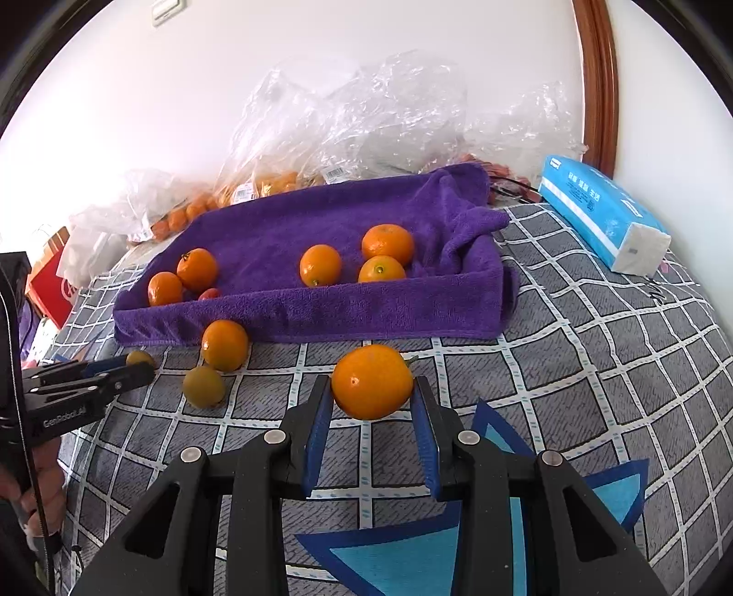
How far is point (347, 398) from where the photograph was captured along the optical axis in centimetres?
10.5

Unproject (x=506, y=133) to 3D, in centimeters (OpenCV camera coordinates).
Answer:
(20.6, -27.3, 33.1)

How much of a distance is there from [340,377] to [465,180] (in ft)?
0.952

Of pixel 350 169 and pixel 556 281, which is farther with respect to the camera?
pixel 350 169

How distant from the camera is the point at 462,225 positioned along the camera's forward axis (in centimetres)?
19.9

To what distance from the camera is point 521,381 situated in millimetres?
136

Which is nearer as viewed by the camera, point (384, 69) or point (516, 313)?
point (516, 313)

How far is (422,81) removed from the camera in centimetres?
23.1

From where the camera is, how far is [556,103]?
269 millimetres

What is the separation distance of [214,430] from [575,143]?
53.9cm

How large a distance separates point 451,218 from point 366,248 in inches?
3.27

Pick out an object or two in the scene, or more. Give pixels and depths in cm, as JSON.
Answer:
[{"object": "blue tissue pack", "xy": [605, 213], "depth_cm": 17.7}, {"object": "purple towel-lined tray", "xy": [321, 317], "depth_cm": 17.0}]

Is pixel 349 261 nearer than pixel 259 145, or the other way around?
pixel 349 261

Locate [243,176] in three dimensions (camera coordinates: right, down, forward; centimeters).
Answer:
(-21.0, -22.4, 39.3)

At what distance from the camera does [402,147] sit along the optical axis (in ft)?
1.037

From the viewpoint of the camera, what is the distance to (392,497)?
105mm

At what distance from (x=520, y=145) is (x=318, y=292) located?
39.1cm

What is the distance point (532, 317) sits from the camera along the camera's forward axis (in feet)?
0.533
